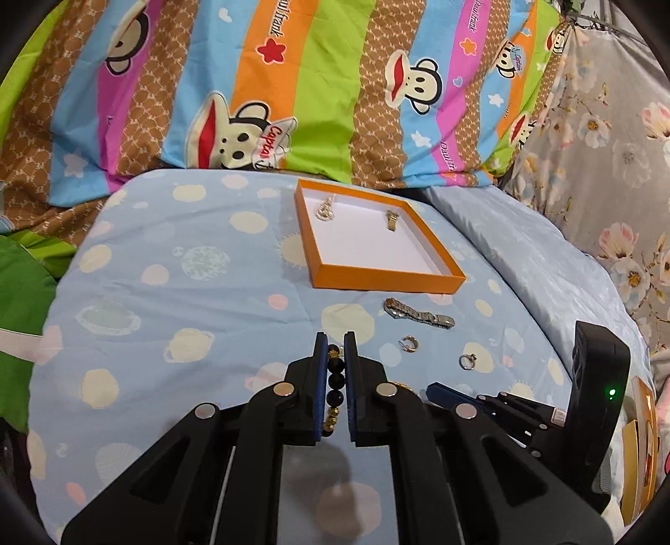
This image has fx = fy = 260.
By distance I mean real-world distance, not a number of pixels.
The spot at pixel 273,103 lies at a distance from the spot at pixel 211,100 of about 4.9 inches.
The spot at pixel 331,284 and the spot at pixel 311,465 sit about 6.9 inches from each other.
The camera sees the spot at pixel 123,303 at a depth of 6.8 inches.
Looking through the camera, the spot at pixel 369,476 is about 5.6 inches away.
